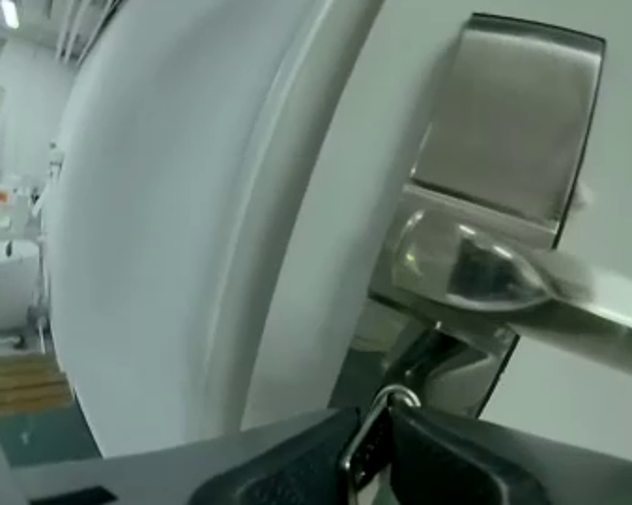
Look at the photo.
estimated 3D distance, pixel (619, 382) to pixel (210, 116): 44.9 centimeters
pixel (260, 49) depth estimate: 30.2 centimeters
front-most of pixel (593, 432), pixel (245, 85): pixel (593, 432)
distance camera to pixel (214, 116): 33.7 centimeters
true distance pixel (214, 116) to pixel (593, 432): 44.7 centimeters
